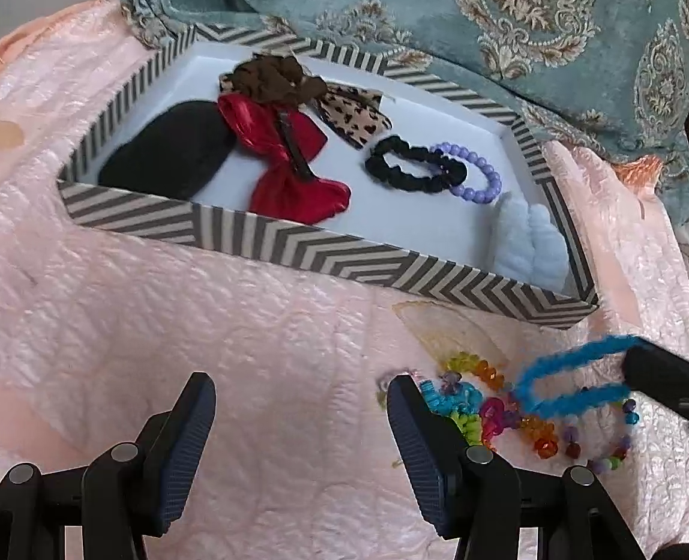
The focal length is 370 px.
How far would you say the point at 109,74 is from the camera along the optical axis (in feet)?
0.825

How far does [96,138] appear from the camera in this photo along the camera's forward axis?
0.167 m

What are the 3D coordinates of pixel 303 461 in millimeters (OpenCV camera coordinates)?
(-15, 75, 140)

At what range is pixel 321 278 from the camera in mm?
193

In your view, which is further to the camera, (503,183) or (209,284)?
(503,183)

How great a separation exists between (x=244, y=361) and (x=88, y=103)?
24.5 centimetres

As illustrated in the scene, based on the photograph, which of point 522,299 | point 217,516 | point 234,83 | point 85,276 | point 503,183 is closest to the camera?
point 217,516

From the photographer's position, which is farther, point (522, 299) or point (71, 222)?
point (522, 299)

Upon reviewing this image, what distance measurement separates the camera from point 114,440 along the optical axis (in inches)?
4.67

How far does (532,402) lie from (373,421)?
9.8 cm

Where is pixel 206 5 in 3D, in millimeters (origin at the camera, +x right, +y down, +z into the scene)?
(-143, -313, 311)

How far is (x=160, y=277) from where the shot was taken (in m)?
0.165

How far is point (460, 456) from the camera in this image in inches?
3.05

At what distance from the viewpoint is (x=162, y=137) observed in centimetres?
15.8

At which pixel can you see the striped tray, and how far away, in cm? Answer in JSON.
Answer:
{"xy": [341, 257], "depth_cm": 17.7}

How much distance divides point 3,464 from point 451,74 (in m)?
0.496

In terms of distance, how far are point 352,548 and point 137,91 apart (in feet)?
0.966

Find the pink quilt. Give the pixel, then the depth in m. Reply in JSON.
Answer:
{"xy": [185, 335], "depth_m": 0.154}

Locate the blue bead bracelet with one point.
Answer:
(569, 377)

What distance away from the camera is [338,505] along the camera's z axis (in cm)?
13.3
